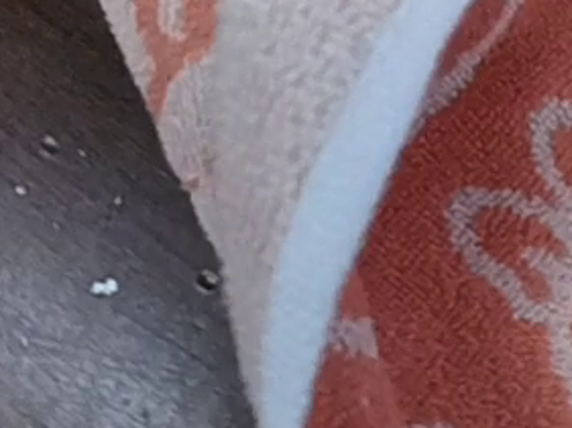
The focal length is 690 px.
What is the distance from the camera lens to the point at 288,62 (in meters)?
0.06

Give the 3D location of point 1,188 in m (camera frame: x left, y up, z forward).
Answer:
(0.054, 0.004, 0.122)

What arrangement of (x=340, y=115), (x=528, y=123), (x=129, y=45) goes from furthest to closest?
(x=528, y=123) → (x=129, y=45) → (x=340, y=115)

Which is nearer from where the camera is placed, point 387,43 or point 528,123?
point 387,43

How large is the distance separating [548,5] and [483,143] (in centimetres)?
2.8

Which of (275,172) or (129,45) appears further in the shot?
(129,45)

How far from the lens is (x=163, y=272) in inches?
4.69

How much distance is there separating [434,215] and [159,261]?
0.05m

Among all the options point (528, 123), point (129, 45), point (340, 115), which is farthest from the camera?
point (528, 123)

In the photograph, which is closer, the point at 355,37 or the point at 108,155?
the point at 355,37

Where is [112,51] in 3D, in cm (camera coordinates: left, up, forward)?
(3.2, 2.9, 12.0)

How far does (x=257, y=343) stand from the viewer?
0.06 metres

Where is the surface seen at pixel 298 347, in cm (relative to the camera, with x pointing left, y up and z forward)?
(-0.1, -1.2, 6.2)

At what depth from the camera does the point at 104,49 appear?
0.12m

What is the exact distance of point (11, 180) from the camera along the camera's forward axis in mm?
122

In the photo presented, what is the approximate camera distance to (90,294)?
0.12m

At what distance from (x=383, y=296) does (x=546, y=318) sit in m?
0.03

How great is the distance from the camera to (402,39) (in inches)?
2.34

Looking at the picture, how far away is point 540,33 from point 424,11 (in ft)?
0.20

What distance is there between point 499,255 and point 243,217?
0.06 m

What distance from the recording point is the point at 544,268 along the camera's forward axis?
0.363ft

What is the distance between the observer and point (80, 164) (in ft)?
0.40

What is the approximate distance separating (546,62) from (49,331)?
0.10 metres
